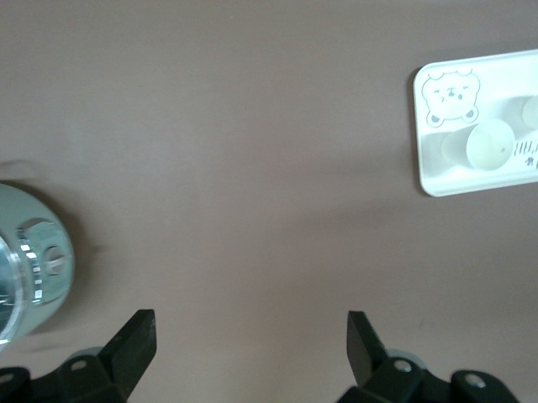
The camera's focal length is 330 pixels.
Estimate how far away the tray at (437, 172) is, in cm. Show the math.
Physical span ~ 22.5 cm
Edges: (474, 58), (484, 189)
Span in the image = sqrt((484 - 474)**2 + (189 - 58)**2) = 131 px
Depth = focal length * physical span / span in the image = 330 * 22.5 / 131 = 56.7 cm
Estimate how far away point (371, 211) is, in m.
0.569
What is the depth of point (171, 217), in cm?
54.5
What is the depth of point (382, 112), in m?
0.546
